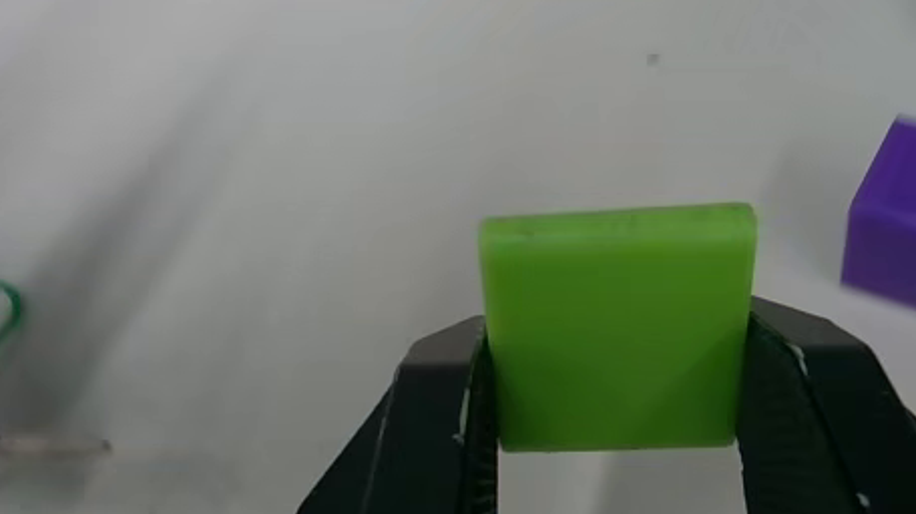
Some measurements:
Planning a pinch grasp: is the lime green block located at (617, 310) narrower than the 0.5 in finger gap?
no
How far into the scene is the lime green block located at (617, 310), counting from the camera in inches?
3.3
